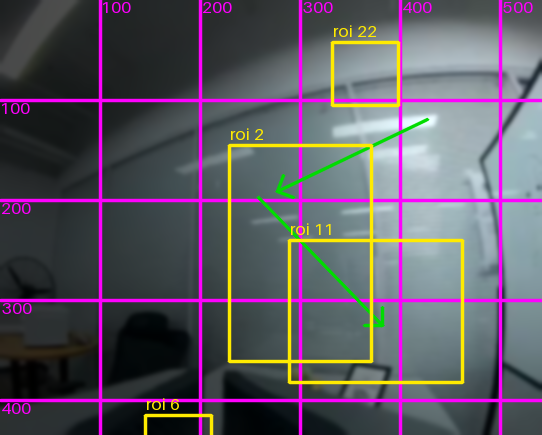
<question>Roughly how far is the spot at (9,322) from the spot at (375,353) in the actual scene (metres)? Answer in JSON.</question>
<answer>{"answer_m": 2.53}</answer>
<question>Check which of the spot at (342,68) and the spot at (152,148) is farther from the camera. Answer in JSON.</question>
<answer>{"answer": "spot at (152,148)"}</answer>
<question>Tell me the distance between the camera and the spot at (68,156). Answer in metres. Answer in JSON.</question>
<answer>{"answer_m": 2.33}</answer>
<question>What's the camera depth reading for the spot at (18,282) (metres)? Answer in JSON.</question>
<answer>{"answer_m": 1.58}</answer>
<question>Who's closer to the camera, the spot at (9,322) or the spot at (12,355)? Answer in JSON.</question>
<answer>{"answer": "spot at (12,355)"}</answer>
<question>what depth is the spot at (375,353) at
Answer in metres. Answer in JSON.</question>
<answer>{"answer_m": 1.06}</answer>
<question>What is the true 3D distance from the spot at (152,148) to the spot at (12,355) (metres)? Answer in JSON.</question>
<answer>{"answer_m": 1.90}</answer>
